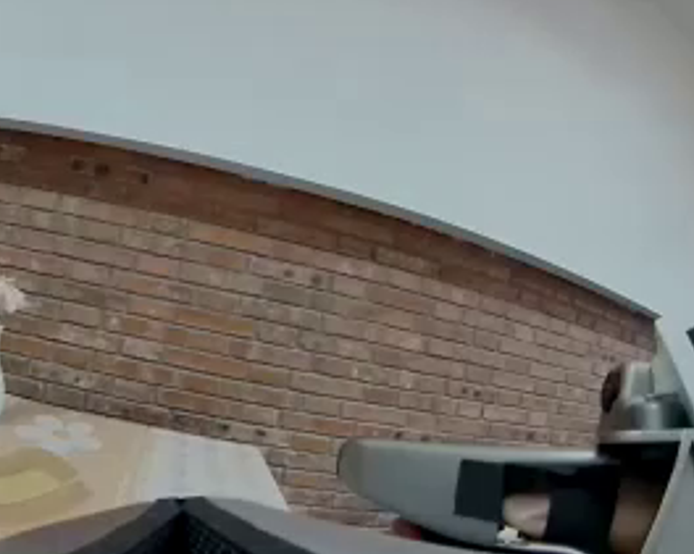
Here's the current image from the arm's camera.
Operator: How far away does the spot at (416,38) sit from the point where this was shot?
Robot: 1208 mm
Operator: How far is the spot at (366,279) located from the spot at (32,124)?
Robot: 1034 mm
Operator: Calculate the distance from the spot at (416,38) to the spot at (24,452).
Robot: 1459 mm
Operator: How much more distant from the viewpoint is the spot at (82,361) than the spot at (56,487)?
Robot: 464 mm
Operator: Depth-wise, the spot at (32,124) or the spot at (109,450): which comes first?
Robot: the spot at (109,450)
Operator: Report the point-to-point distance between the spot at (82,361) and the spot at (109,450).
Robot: 375 mm
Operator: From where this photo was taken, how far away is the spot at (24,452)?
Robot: 440 mm
